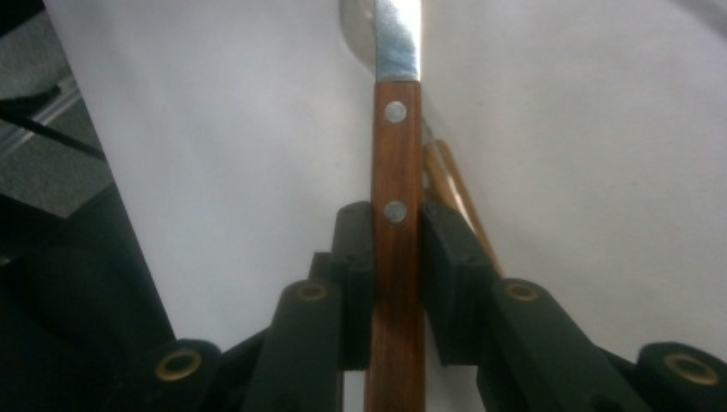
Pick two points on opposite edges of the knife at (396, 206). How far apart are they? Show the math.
Real span ≈ 1.2 cm
Opposite edges: (372, 206), (420, 206)
Apparent span = 420 - 372 = 48 px
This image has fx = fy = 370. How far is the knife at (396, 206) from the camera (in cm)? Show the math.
Distance from the camera = focal length × real span / apparent span = 370 × 1.2 / 48 = 9.2 cm
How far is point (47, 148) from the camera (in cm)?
103.1
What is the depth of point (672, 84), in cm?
12.3
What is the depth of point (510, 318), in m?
0.06
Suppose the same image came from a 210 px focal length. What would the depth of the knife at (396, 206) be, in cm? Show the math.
Distance from the camera = focal length × real span / apparent span = 210 × 1.2 / 48 = 5.2 cm
